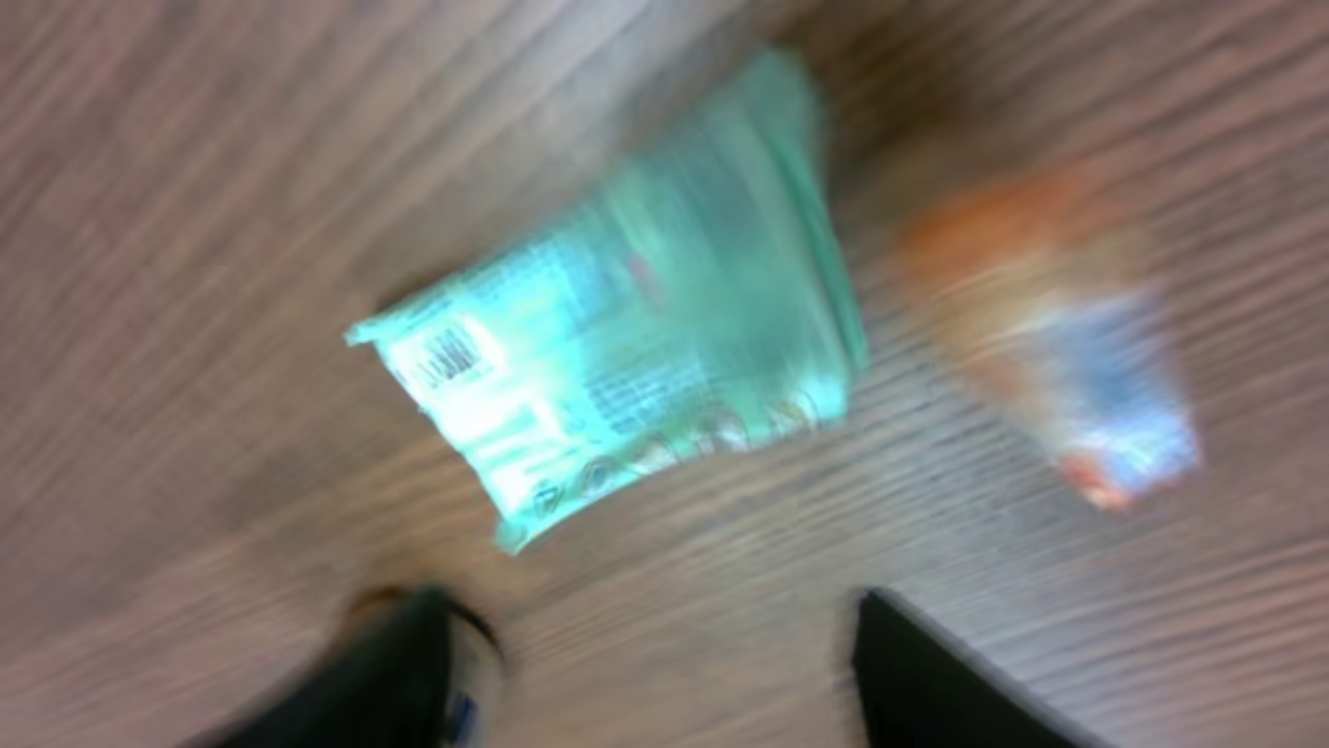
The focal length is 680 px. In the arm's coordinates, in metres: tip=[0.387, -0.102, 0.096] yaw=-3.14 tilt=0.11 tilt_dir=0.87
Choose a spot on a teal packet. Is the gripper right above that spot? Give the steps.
Teal packet: at (644, 345)
Where the gripper would land: (683, 356)
Gap right in the picture ≈ -0.009 m
Gap up in the picture ≈ 0.002 m
Picture right, in the arm's axes = (cos(yaw), sin(yaw)) = (cos(-3.14), sin(-3.14)) = (-1.000, -0.002)
Picture up, in the arm's axes = (-sin(yaw), cos(yaw)) = (0.002, -1.000)
Move = gap right × picture right + gap up × picture up = -0.009 × (-1.000, -0.002) + 0.002 × (0.002, -1.000) = (0.009, -0.002) m
Target = tip + move = (0.387, -0.102) + (0.009, -0.002) = (0.396, -0.104) m
Distance to move = √(0.009² + (-0.002)²) = 0.009 m
Lined up (within 0.02 m)? 0.009 < 0.02, so yes
